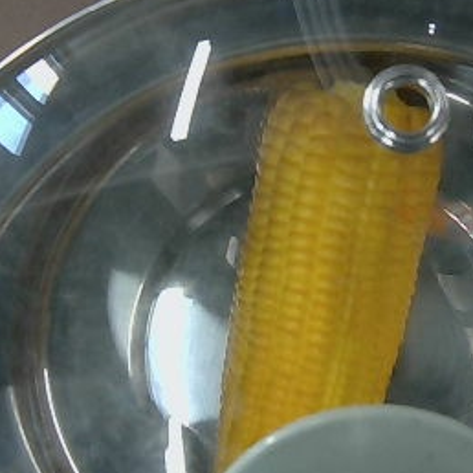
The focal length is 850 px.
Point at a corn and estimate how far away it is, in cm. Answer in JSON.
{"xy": [340, 213], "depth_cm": 22.0}
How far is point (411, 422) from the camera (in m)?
0.15
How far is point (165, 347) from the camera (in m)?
0.27
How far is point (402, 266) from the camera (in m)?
0.23
